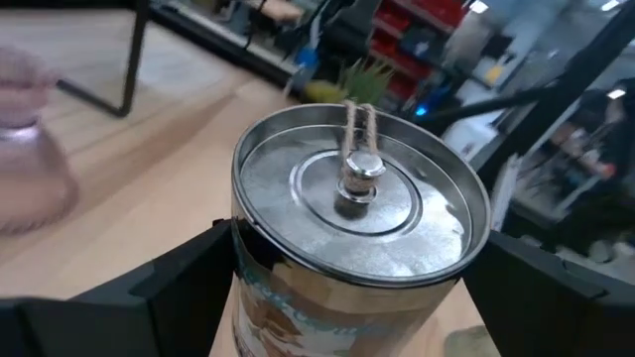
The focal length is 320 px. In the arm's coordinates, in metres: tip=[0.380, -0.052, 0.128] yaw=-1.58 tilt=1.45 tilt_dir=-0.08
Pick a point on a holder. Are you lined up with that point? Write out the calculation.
Holder: at (362, 183)
Where the gripper would land, going straight down: (349, 237)
Error right in the picture: about -0.012 m, after correcting for the viewing angle (in raw pixels, the point is right of the landing spot)
Error up in the picture: about -0.011 m, after correcting for the viewing angle (in raw pixels, the point is above the landing spot)
Picture right, in the arm's axes = (cos(yaw), sin(yaw)) = (cos(-1.58), sin(-1.58)) = (-0.009, -1.000)
Picture up, in the arm's axes = (-sin(yaw), cos(yaw)) = (1.000, -0.009)
Move = error right * picture right + error up * picture up = -0.012 * (-0.009, -1.000) + (-0.011) * (1.000, -0.009) = (-0.011, 0.012) m
New position = tip + move = (0.380, -0.052) + (-0.011, 0.012) = (0.369, -0.040) m
Distance to move = sqrt((-0.011)^2 + 0.012^2) = 0.016 m
Lined up (within 0.02 m)? 0.016 < 0.02, so yes
